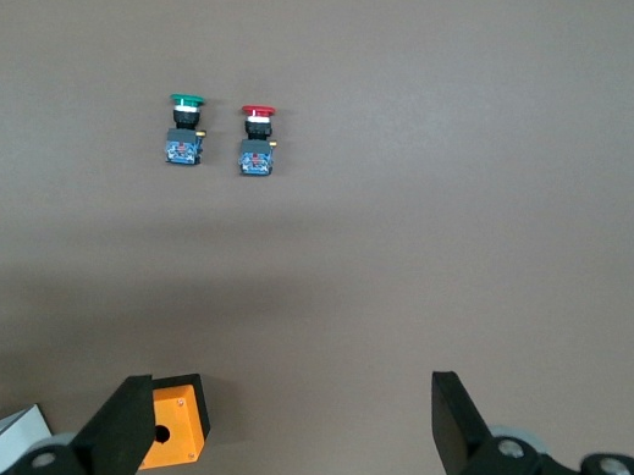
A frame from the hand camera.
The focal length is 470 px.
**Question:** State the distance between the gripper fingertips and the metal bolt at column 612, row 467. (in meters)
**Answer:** 0.098

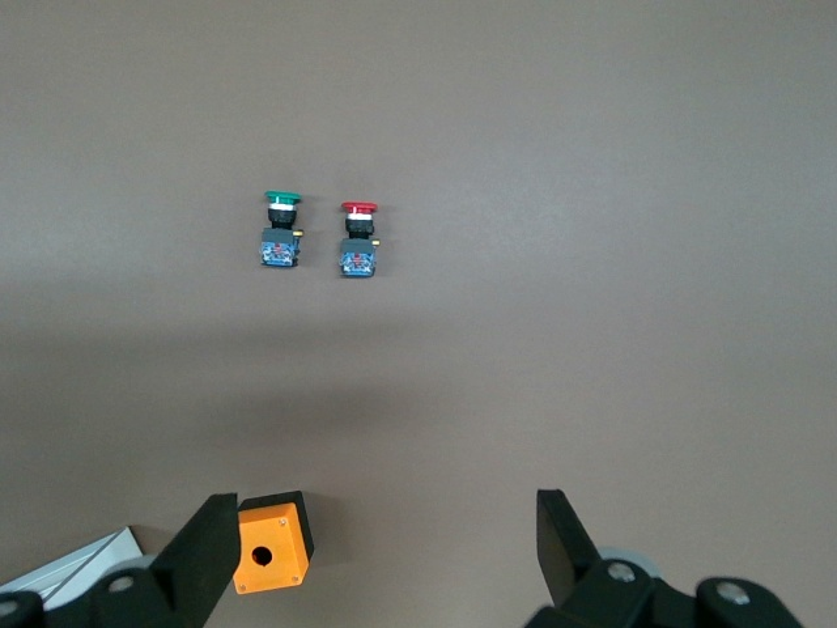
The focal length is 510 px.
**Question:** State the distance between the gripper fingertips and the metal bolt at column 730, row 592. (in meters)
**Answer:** 0.098

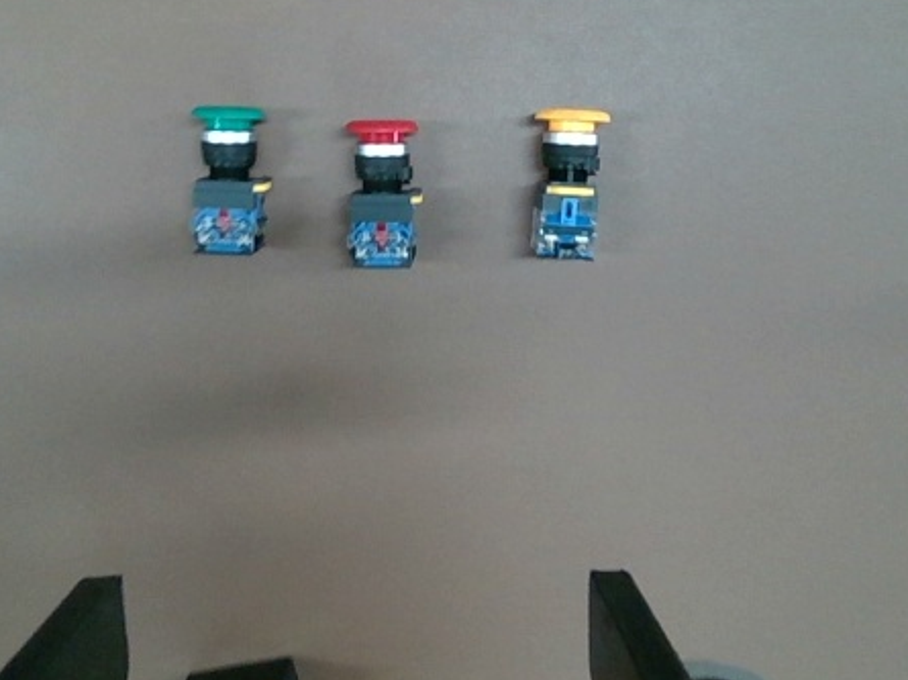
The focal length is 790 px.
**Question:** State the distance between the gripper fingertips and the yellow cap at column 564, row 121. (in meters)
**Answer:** 0.302

